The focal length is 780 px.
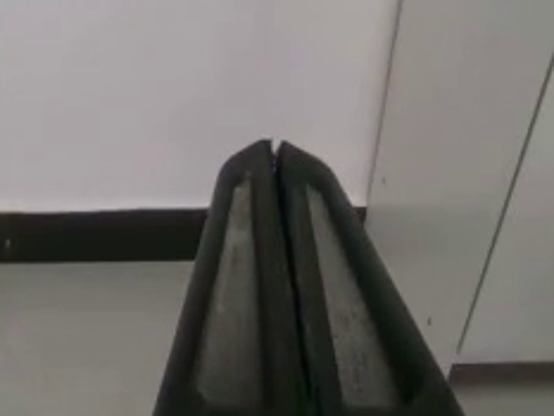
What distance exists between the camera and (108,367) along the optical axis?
606 mm

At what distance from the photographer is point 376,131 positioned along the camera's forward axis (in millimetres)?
638

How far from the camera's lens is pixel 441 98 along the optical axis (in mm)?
504

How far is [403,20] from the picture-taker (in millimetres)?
566

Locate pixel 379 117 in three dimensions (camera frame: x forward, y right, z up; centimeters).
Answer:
(63.0, 7.9, 7.3)

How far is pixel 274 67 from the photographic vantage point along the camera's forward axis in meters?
0.590

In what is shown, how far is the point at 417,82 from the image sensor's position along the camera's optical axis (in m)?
0.546

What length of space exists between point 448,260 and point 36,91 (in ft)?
1.057

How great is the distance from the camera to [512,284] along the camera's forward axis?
0.472 metres

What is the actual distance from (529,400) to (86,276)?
1.229 feet

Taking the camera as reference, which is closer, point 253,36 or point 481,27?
point 481,27

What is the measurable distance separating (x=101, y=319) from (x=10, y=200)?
0.124 meters

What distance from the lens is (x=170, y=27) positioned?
55.8cm

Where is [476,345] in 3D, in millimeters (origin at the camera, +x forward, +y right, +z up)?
(508, 125, -88)

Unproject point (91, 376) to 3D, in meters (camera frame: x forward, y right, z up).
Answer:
(0.598, -0.148, -0.132)

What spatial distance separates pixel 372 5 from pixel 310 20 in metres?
0.046

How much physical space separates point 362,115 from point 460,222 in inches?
6.69

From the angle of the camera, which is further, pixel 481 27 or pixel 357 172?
pixel 357 172

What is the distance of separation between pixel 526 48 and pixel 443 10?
0.113 meters

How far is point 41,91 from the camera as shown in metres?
0.572
